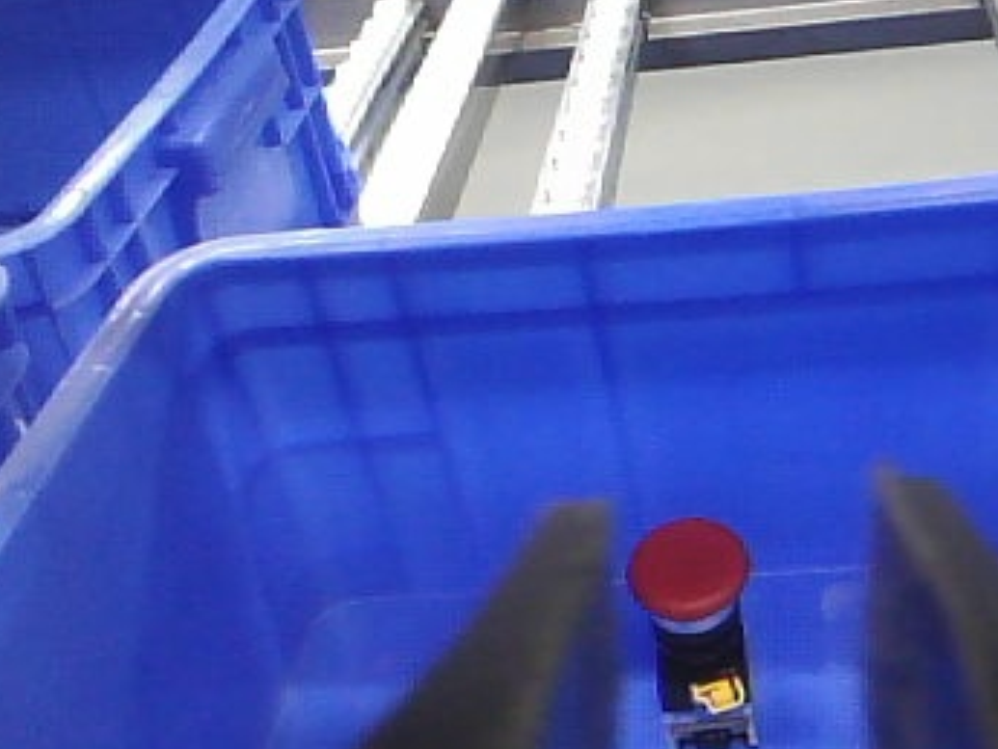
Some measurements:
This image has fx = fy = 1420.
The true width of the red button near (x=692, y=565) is 3.7 cm.
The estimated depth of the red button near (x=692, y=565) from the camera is 44.6 cm.
